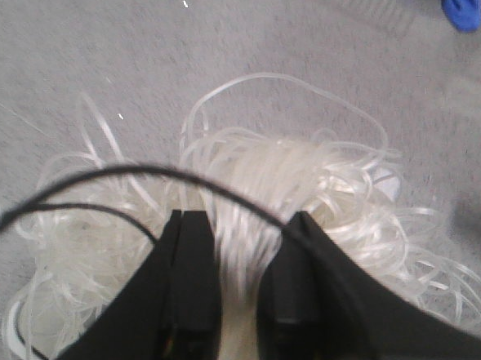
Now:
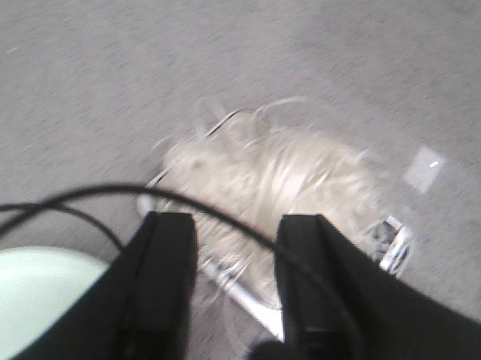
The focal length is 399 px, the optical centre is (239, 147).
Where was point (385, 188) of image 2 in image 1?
hidden
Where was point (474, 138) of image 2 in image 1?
[411, 176]
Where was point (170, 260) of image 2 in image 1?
on the gripper
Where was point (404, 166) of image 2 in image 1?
hidden
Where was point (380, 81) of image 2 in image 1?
[307, 124]
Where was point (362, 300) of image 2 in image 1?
on the gripper
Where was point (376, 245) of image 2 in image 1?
hidden
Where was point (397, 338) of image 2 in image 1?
on the gripper
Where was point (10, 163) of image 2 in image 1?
out of view
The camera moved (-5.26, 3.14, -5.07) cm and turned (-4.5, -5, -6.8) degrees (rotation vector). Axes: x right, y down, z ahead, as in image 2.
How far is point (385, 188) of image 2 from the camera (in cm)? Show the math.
Same point in image 1: hidden, so can't triangulate
Depth ≈ 40.7 cm
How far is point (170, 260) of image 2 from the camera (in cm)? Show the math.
Same point in image 1: it moves with the camera, so can't triangulate
Depth ≈ 8.9 cm
